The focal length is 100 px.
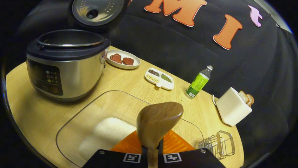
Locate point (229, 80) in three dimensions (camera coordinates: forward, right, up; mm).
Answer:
(618, 631, 24)

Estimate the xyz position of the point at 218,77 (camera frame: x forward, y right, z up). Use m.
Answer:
(0.638, 0.531, 0.051)

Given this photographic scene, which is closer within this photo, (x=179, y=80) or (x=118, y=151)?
(x=118, y=151)

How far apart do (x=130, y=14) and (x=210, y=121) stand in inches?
35.17

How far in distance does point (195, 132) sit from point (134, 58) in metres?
0.552

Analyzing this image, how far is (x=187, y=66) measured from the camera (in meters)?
0.675

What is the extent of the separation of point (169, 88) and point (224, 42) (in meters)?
0.551

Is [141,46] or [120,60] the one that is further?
[141,46]

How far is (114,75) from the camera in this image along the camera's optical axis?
418mm

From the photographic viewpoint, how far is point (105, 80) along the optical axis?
1.203 feet

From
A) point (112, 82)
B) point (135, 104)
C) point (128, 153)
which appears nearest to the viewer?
point (128, 153)

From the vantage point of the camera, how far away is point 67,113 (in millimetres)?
180

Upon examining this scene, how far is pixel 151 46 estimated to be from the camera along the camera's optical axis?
2.200 feet

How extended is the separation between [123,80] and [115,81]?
0.043m

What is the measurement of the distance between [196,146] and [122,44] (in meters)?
0.812

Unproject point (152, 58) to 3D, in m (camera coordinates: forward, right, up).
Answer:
(0.713, 0.021, 0.213)

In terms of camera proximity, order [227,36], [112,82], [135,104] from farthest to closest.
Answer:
[227,36], [112,82], [135,104]

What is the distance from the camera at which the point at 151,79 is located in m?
0.489

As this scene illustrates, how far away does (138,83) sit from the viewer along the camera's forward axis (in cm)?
44.4

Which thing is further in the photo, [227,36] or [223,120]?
[227,36]

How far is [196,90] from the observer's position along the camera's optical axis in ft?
1.521

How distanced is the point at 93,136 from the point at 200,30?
2.551 ft

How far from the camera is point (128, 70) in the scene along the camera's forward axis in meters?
0.508
